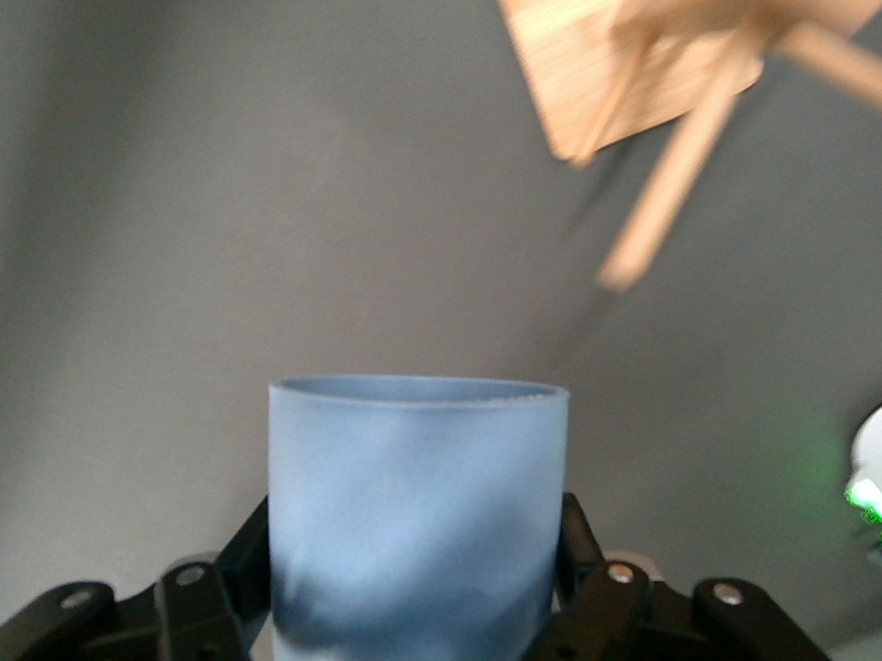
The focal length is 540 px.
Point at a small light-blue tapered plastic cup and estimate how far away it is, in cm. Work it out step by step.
Pixel: (418, 485)
Edge pixels: (270, 518), (558, 518)
Span in the image = 558 - 270 = 288 px
Physical span ≈ 7.2 cm
Depth = focal length · physical span / span in the image = 540 · 7.2 / 288 = 13.5 cm
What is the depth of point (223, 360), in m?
0.63
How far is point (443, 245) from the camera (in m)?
0.51
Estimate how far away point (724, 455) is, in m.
0.56
